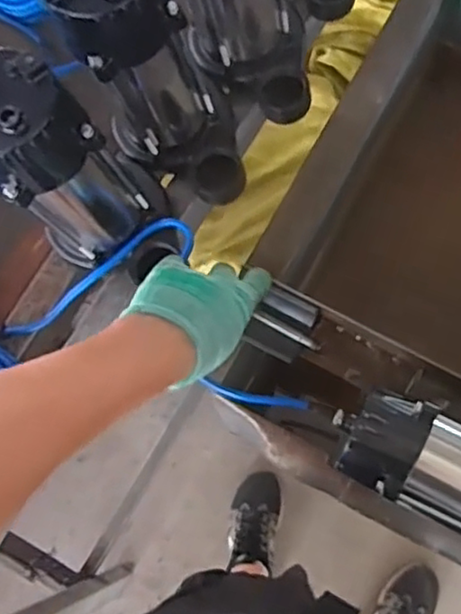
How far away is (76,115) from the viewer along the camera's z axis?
50.6 centimetres

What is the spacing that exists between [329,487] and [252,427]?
9.5cm

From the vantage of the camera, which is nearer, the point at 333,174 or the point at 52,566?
the point at 333,174

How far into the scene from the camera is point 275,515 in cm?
132.1

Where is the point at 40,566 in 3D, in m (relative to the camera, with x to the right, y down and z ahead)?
(-0.351, 0.490, 1.238)

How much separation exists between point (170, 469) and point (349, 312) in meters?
0.70

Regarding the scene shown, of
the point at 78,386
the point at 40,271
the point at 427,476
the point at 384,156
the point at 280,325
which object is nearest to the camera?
the point at 78,386

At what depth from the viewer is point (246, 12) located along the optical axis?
0.64m

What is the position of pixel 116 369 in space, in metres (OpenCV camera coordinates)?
(-0.074, 0.043, 0.441)

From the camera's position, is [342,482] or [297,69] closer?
[342,482]

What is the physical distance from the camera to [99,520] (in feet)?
4.70

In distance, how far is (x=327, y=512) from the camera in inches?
52.41

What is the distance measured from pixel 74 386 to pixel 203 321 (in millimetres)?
138

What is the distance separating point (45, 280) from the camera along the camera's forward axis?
0.70 meters

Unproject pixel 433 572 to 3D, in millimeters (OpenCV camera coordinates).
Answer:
(418, 550, 1250)

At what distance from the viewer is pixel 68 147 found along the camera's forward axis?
504mm

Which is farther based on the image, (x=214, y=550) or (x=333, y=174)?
(x=214, y=550)

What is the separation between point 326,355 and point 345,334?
0.03m

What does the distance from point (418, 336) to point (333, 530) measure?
0.65 metres

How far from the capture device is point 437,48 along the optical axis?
0.77 metres

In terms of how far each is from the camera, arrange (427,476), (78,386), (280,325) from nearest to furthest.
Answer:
(78,386) < (427,476) < (280,325)

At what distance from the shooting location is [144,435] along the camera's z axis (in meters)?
1.45

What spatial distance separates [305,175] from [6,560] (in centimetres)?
94.5
